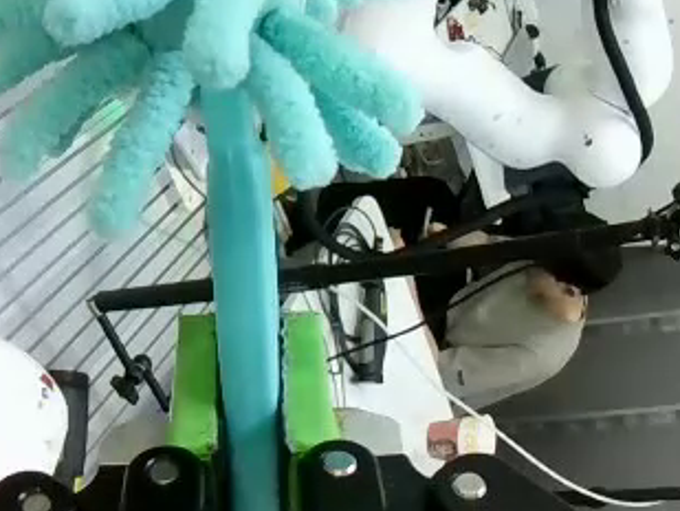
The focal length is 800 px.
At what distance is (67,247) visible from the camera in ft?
3.021

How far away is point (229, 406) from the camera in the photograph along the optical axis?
125 millimetres

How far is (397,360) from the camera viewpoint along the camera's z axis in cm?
138.7

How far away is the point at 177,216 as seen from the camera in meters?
1.080

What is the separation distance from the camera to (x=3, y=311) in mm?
831

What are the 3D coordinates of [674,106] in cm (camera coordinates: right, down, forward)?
(157.9, -65.7, 348.8)

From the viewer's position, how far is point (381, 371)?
1.323 m

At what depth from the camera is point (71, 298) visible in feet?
3.021

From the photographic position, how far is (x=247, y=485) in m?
0.126

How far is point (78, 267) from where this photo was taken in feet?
3.057

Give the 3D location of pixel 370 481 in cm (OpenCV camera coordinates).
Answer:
(0.5, 3.2, 11.0)
